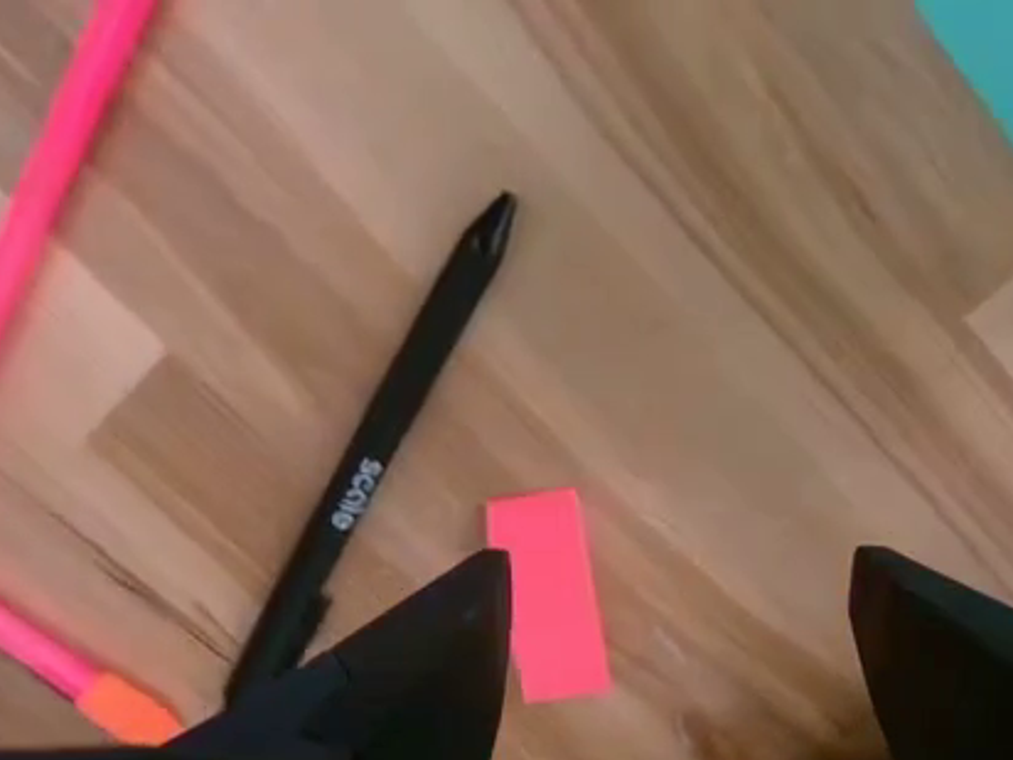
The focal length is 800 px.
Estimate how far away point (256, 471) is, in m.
0.184
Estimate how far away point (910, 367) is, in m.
0.175
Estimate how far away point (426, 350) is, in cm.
16.9
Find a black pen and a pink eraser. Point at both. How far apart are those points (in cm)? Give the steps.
Black pen: at (374, 480), depth ≈ 17.6 cm
Pink eraser: at (547, 625), depth ≈ 19.0 cm
Gap in the image plane ≈ 5.1 cm
Depth gap = 19.0 - 17.6 = 1.4 cm
Distance = √(gap in the image plane² + depth gap²) = √(5.1² + 1.4²) = 5.3 cm
